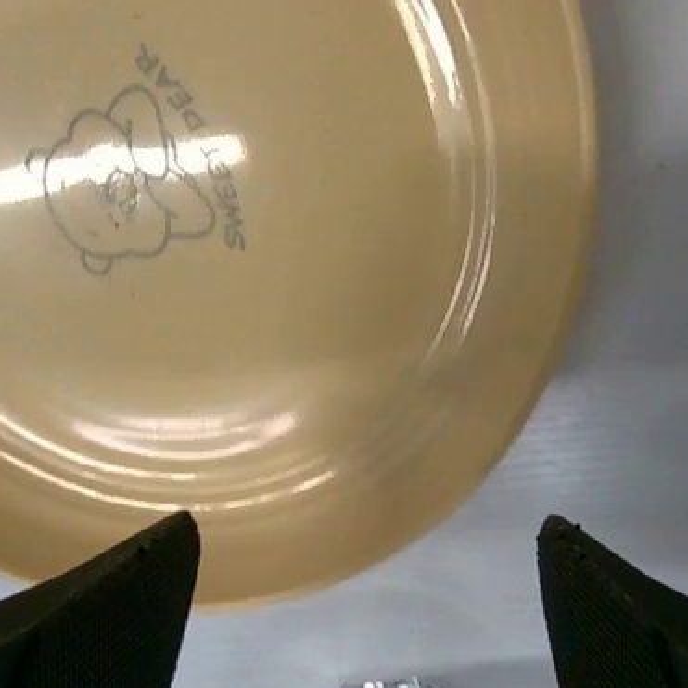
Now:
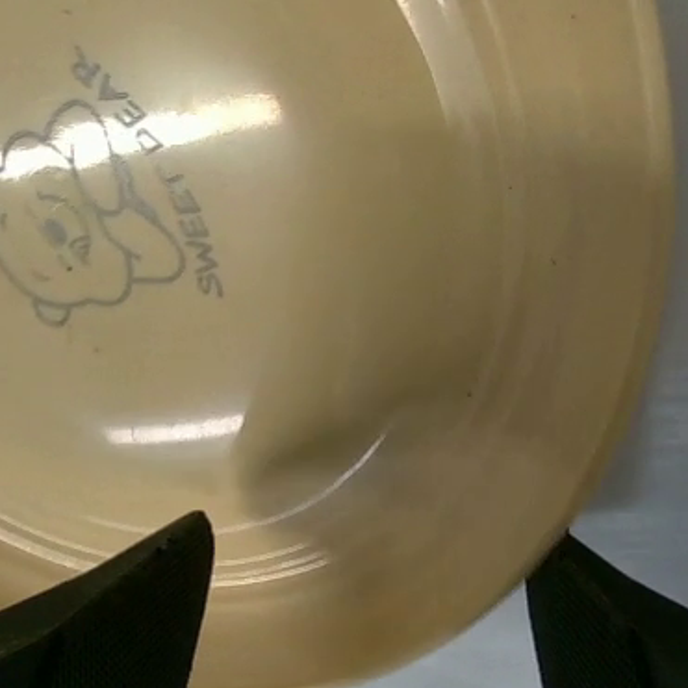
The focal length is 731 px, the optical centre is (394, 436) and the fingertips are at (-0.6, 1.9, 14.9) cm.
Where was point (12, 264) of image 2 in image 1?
[66, 221]
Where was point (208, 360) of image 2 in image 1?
[229, 305]
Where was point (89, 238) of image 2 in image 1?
[136, 199]
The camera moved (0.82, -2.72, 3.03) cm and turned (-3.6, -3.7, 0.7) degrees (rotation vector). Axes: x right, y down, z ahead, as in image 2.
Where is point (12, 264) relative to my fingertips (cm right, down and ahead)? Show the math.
Match in image 1: (66, 221)
Lens distortion: small
Corrected for the turn = (66, 221) rotated by (3.6, 3.7, -0.7) degrees = (112, 180)
Disparity in x = 112 - 12 = 100 px
Pixels from centre = 112 - 394 = -282 px
Depth = (focal length · move right - pixels from centre · move ahead) / disparity = (731 · 0.82 - (-282) · 3.03) / 100 = (599.42 - (-854.46)) / 100 = 1453.88 / 100 = 14.5 cm
Right of the camera ≈ -7.7 cm
Down from the camera ≈ -3.5 cm
From the fingertips = (right, down, depth) - fingertips = (-7.7, -3.5, 14.5) - (-0.6, 1.9, 14.9) = (-7.1, -5.4, -0.4) cm
Is that point where the fingertips would close? no
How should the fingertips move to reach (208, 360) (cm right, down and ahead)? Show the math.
Match in image 1: (229, 305)
Lens distortion: small
Corrected for the turn = (229, 305) rotated by (3.6, 3.7, -0.7) degrees = (274, 261)
Disparity in y = 261 - 360 = -99 px
Pixels from centre = 261 - 436 = -175 px
Depth = (focal length · move down - pixels from centre · move ahead) / disparity = (731 · (-2.72) - (-175) · 3.03) / (-99) = (-1988.32 - (-530.25)) / (-99) = -1458.07 / (-99) = 14.7 cm
Right of the camera = (x - centre x) · depth / focal length = (208 - 394) · 14.7 / 731 = -3.7 cm
Down from the camera = (y - centre y) · depth / focal length = (360 - 436) · 14.7 / 731 = -1.5 cm
From the fingertips = (right, down, depth) - fingertips = (-3.7, -1.5, 14.7) - (-0.6, 1.9, 14.9) = (-3.1, -3.4, -0.2) cm
Is that point where the fingertips would close? no
